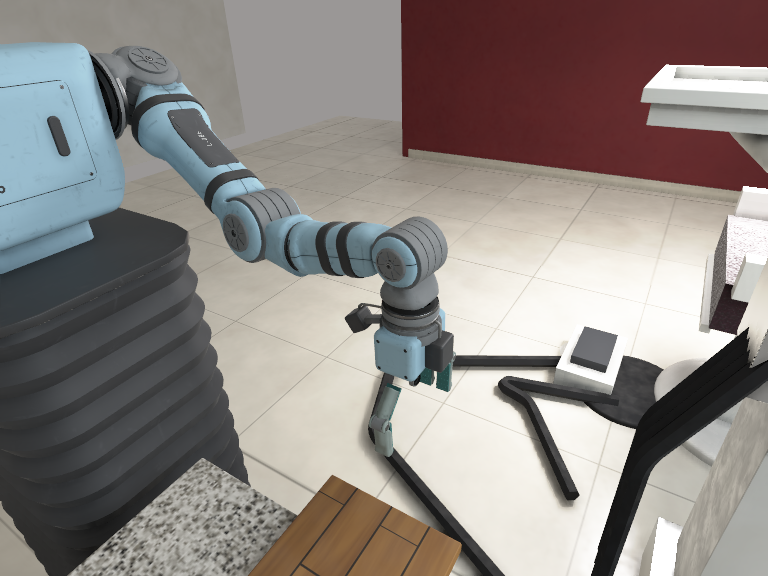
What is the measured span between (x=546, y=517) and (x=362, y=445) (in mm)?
665

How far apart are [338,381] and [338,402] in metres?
0.13

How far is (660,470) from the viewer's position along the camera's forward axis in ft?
5.46

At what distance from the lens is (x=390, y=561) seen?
519mm

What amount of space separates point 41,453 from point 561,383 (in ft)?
6.03

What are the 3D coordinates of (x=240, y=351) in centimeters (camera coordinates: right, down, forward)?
(-68.4, 30.3, 230.7)

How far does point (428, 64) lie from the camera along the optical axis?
14.919 feet

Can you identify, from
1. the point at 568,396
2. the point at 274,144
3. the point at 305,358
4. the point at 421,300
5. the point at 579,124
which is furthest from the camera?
the point at 274,144

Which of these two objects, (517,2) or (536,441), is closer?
(536,441)

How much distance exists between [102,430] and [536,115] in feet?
14.22

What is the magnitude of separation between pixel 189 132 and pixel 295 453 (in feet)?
4.54

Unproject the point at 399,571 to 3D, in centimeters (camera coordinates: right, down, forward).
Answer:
(1.6, 29.9, 51.0)

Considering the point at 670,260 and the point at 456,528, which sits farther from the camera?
the point at 670,260

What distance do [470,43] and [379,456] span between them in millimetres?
3816

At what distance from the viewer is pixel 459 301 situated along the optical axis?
2633mm

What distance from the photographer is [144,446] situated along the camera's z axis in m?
0.69

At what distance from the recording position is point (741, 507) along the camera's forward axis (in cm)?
84.2

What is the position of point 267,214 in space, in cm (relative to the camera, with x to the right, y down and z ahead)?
(-14.4, -9.1, 59.8)

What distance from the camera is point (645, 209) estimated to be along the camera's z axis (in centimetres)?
368.1

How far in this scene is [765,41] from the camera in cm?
325.6

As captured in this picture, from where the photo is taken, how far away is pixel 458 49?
434.1cm

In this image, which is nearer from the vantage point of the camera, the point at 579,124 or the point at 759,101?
the point at 759,101

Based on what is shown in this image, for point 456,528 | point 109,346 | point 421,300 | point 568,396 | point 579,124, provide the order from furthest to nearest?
point 579,124, point 568,396, point 456,528, point 109,346, point 421,300
